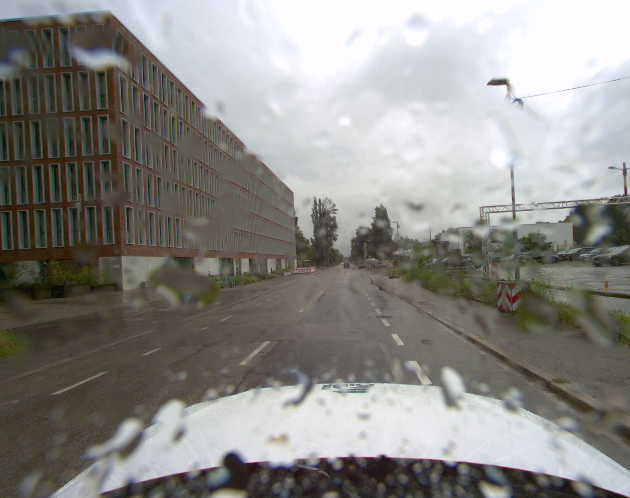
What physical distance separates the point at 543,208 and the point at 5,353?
17.4 meters

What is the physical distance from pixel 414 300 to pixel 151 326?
951 centimetres

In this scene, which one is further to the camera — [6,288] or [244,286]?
[244,286]

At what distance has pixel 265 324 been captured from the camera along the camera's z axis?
9.13m

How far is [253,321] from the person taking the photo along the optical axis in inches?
392

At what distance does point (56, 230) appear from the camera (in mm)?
27019

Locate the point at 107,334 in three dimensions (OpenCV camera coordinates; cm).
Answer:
(-584, 241, 973)

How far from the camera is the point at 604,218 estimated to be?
149 feet

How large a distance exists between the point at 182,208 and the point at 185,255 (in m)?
4.77

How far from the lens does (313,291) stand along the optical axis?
20.7 meters

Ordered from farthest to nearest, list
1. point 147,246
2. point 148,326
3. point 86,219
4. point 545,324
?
1. point 147,246
2. point 86,219
3. point 148,326
4. point 545,324

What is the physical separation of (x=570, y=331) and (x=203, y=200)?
127 feet

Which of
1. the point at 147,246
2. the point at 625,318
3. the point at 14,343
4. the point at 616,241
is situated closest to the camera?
the point at 625,318

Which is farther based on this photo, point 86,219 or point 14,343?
point 86,219

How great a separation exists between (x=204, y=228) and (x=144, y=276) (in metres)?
12.0

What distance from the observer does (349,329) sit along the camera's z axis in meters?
7.57

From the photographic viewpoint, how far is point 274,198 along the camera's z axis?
231ft

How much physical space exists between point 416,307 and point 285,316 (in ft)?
15.4

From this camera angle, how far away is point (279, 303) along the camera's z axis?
15.0 meters

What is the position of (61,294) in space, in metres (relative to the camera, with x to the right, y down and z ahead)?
(-15.84, 2.87, 21.88)

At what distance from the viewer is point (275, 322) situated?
9.41 metres

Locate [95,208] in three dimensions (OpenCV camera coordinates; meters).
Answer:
(-16.44, -2.96, 26.32)

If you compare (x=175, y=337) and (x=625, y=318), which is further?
(x=175, y=337)
